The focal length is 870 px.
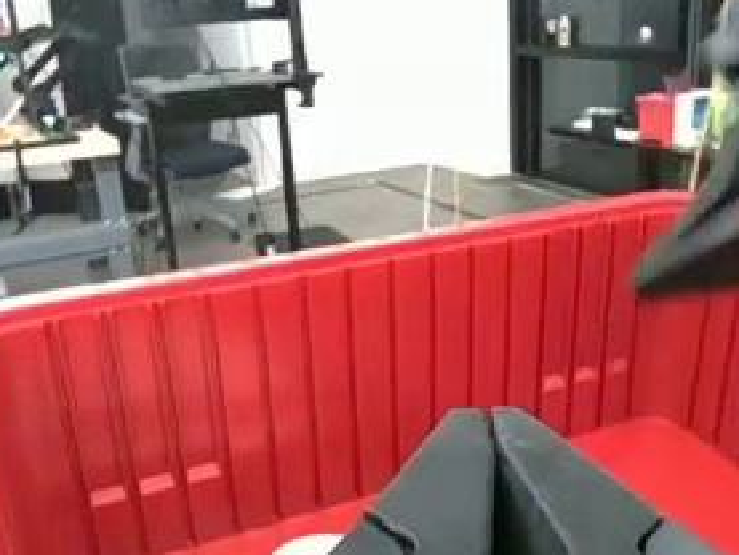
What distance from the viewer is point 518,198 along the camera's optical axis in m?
5.067

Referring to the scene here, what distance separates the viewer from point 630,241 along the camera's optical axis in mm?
699

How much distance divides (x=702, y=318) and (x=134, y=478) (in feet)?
1.524

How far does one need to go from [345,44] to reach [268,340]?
4.637 metres

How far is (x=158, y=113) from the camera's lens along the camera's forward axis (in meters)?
3.217

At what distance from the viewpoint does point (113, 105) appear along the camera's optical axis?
3564mm

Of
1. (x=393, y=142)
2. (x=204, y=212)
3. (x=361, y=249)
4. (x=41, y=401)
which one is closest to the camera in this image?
(x=41, y=401)

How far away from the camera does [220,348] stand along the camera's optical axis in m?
0.583

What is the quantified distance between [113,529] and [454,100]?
5.058 meters

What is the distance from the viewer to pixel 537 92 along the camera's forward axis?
18.165 feet

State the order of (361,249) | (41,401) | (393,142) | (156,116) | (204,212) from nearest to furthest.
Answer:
1. (41,401)
2. (361,249)
3. (156,116)
4. (204,212)
5. (393,142)

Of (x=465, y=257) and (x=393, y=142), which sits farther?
(x=393, y=142)

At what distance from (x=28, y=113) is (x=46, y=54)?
24.6 cm

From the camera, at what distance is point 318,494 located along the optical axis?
0.650m

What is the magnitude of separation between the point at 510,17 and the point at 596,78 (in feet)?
2.819

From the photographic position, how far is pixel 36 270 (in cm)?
326.7

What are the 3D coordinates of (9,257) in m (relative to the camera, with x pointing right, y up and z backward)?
(-1.218, 0.067, -2.973)

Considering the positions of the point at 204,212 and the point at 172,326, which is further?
the point at 204,212

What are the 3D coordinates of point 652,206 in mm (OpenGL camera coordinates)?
(232, 58, -699)

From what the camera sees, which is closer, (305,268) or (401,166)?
(305,268)

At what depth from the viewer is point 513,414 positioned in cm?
10.1

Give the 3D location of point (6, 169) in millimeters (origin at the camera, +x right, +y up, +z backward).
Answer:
(-1180, 351, -2863)

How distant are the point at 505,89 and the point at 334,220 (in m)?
1.689
